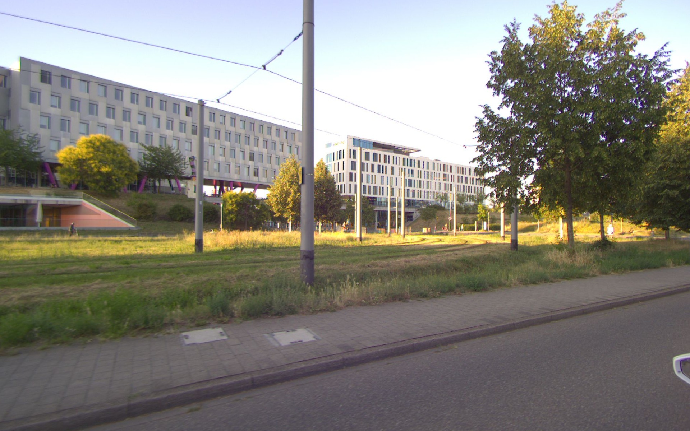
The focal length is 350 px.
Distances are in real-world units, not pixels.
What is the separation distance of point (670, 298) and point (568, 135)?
5.36 m

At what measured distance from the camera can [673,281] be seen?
8933mm

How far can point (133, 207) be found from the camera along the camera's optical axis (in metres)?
51.8

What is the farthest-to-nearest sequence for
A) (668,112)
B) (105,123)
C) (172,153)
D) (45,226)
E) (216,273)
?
(105,123) > (172,153) > (45,226) > (668,112) > (216,273)

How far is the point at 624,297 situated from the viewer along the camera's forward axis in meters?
7.34

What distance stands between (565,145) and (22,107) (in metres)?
78.2

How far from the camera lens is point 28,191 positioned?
48.6 meters

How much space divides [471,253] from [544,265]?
367cm

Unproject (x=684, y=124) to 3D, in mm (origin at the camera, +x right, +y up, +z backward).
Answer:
(20872, 5583, -21954)

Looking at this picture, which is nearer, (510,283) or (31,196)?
(510,283)

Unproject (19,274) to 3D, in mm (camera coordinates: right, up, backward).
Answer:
(-7060, -1179, -7615)

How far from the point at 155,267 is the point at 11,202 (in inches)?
2264

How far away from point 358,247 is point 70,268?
1003 centimetres

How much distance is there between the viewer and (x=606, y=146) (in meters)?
10.4

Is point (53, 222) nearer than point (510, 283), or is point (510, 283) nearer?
point (510, 283)

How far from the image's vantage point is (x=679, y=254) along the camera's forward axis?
46.2 feet

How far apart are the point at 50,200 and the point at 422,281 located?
197 ft

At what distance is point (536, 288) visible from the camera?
767 cm

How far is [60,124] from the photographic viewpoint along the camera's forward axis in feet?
219

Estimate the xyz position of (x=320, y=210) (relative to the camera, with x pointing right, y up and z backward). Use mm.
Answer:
(-3775, 988, -49070)

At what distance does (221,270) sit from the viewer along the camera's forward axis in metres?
8.13

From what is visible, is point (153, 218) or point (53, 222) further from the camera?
point (153, 218)

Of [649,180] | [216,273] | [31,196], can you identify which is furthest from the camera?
[31,196]
